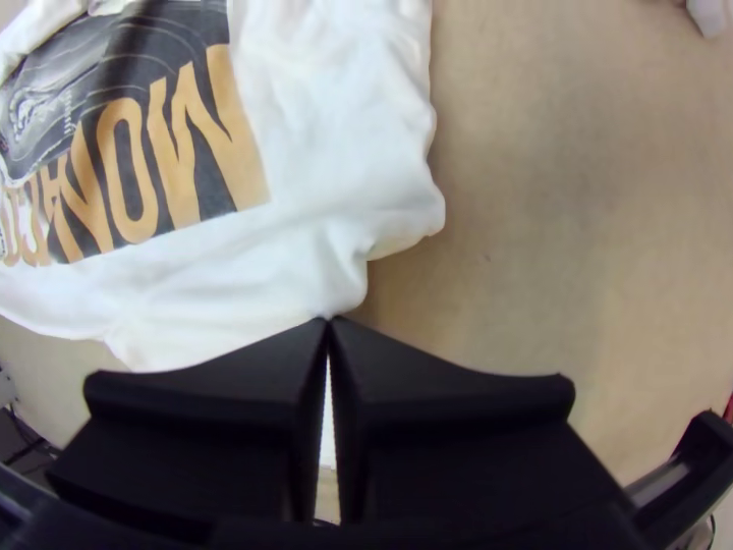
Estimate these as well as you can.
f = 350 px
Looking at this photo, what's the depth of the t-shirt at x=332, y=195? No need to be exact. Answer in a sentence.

From the lens, the t-shirt at x=332, y=195 is about 170 millimetres away.

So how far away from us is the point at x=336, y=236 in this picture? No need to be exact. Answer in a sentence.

From the look of it, the point at x=336, y=236 is 170 millimetres from the camera.

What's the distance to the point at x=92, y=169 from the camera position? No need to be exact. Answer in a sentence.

The camera sees the point at x=92, y=169 at a depth of 190 millimetres.

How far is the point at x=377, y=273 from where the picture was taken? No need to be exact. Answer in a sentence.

The point at x=377, y=273 sits 188 millimetres from the camera.

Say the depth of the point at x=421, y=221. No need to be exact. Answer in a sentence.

The range from the camera to the point at x=421, y=221 is 162 millimetres.

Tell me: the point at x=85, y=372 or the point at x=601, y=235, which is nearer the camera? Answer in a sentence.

Looking at the point at x=85, y=372 and the point at x=601, y=235, what sits nearer the lens is the point at x=601, y=235.

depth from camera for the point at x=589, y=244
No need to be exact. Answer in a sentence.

The range from the camera to the point at x=589, y=244 is 169 millimetres.

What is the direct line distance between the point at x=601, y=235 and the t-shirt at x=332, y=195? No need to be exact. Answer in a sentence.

The actual distance between the point at x=601, y=235 and the t-shirt at x=332, y=195 is close to 154 millimetres.

